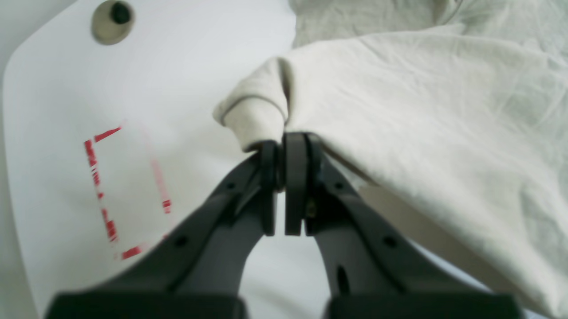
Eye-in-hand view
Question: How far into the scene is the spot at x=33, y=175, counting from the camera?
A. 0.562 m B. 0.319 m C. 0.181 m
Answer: B.

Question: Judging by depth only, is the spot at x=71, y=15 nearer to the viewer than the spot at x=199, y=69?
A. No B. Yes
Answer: A.

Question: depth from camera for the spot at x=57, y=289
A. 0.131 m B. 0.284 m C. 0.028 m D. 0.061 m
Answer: B.

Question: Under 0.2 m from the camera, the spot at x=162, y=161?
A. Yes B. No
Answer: B.

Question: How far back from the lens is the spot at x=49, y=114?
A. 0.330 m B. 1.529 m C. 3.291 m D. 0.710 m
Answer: A.

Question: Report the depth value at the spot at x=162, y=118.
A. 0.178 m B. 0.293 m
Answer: B.

